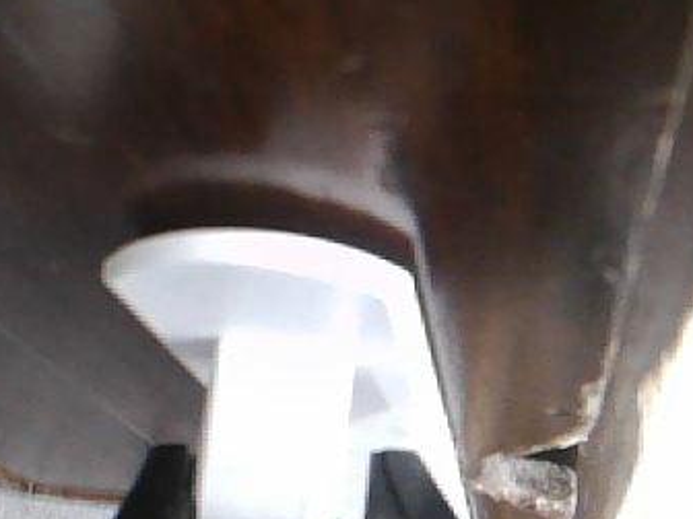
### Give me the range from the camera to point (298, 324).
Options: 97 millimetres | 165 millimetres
97 millimetres

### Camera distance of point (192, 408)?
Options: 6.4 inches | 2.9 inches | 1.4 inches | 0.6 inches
6.4 inches

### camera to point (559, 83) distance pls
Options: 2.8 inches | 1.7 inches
2.8 inches

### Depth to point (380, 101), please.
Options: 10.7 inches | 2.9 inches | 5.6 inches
2.9 inches

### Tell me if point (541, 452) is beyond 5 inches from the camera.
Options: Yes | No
Yes

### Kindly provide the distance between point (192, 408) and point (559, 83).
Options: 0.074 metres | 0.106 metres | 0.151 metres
0.106 metres

